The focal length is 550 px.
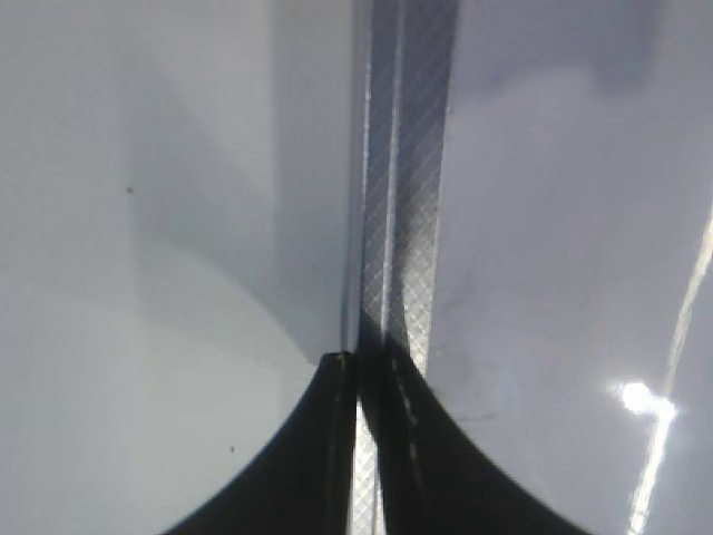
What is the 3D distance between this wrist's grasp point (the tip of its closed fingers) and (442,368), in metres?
0.03

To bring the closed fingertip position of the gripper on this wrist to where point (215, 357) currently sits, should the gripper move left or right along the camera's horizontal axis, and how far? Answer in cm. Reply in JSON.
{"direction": "left", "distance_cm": 3.3}

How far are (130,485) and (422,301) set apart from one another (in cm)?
8.2

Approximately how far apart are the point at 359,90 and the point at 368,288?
4.2cm

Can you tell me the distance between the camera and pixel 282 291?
0.384 feet

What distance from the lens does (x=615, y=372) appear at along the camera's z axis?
5.66 inches

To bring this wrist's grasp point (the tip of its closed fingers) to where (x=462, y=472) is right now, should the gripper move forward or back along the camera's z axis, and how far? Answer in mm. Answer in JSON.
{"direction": "back", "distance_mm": 46}

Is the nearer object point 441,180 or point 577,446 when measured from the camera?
point 441,180

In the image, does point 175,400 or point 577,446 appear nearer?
point 175,400

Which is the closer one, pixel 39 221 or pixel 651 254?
pixel 39 221

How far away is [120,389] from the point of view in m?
0.12

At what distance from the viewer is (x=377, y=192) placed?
0.12 metres

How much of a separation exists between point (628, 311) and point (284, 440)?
0.10 meters

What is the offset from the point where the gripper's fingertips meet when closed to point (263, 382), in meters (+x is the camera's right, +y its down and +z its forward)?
(-0.024, -0.001, 0.005)

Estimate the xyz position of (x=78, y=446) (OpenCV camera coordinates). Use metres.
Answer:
(-0.063, 0.045, 0.125)

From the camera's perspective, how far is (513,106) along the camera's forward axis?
113mm

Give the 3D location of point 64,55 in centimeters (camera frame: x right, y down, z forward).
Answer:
(-5.0, -3.3, 9.5)

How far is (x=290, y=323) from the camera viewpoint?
0.12 m

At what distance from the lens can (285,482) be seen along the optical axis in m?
0.07

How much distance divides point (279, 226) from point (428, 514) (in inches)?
2.52

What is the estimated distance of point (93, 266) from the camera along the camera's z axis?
0.360 ft

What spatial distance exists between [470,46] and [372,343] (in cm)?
6.6

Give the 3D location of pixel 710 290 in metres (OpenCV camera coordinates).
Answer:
(0.085, 0.010, 0.133)

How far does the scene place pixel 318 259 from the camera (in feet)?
0.38

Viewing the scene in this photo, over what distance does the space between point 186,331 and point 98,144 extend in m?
0.04
